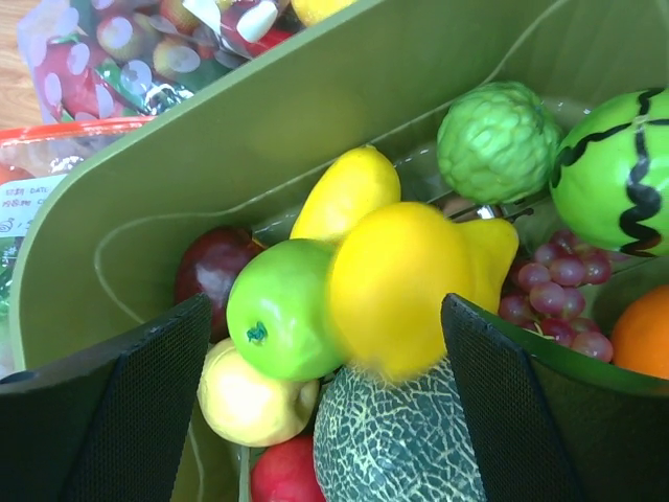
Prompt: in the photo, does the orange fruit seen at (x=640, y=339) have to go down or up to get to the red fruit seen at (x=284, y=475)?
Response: Down.

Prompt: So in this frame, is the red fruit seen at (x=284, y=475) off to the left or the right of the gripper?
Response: Left.

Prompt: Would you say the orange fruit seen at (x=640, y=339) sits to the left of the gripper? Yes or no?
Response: No.

